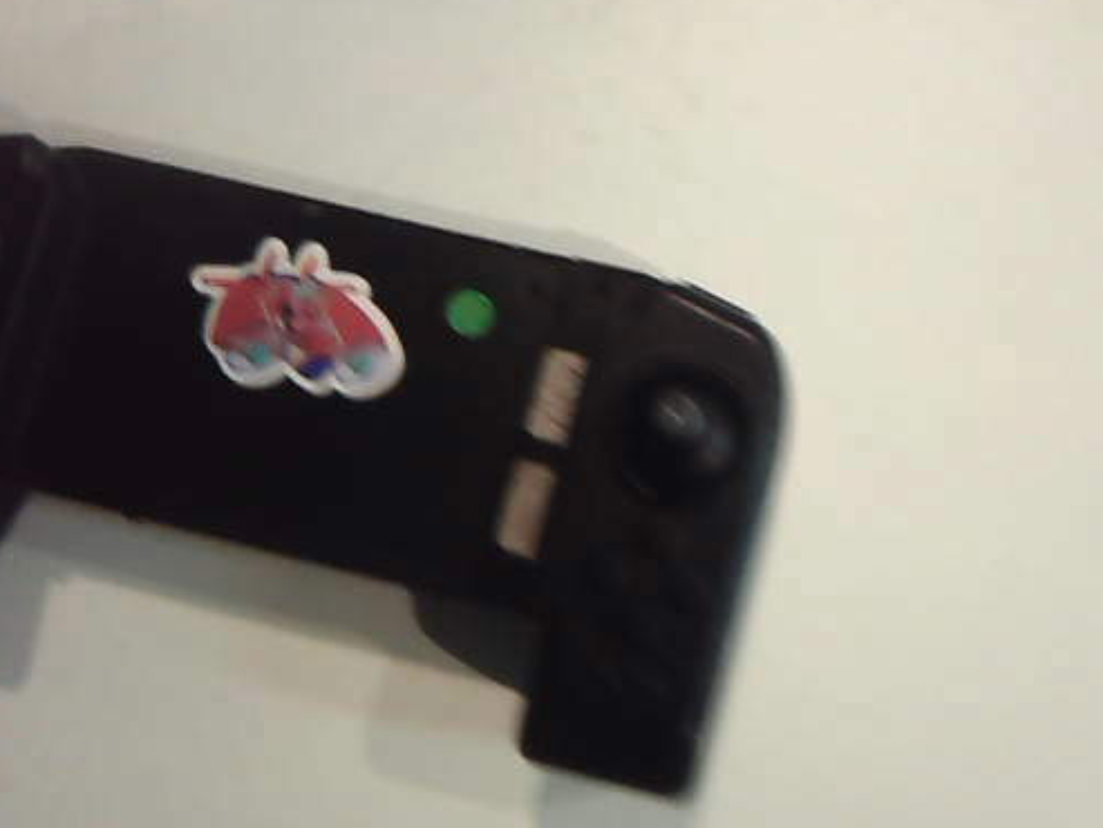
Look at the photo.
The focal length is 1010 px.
Input: Which way does the remote control located at column 511, row 428 slide in the picture if it's pulled away from the red cartoon sticker located at column 303, row 321, left or right?
1. right 2. left
Output: 1. right
Input: Hauling the remote control located at column 511, row 428 over to the red cartoon sticker located at column 303, row 321, which side of the remote control located at column 511, row 428 is the leading side, right or left?
1. left 2. right
Output: 1. left
